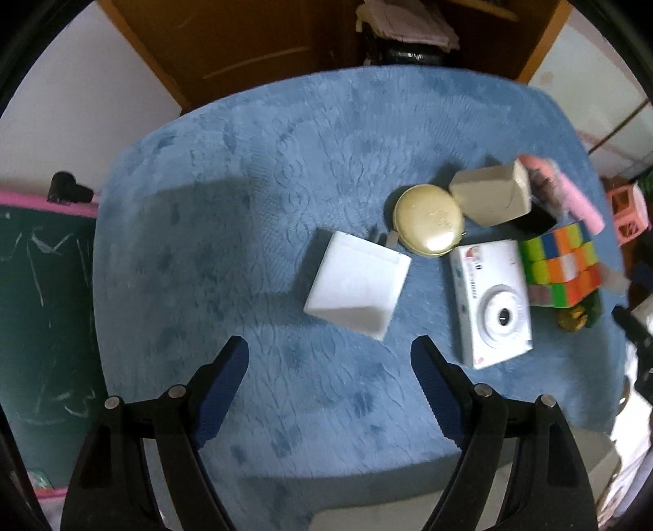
Prompt: Between the spot at x=340, y=311 and the spot at x=206, y=357, which is nearer the lens?
Response: spot at x=340, y=311

Prompt: Between the spot at x=416, y=291 and the spot at x=435, y=375, which is nearer the lens?
Response: spot at x=435, y=375

Prompt: Between the spot at x=485, y=139 and the spot at x=382, y=476, which is nearer the lens?
Response: spot at x=382, y=476

Prompt: How far is the spot at x=382, y=476 located from the spot at x=435, y=375, in meters? Digits only.
Response: 0.144

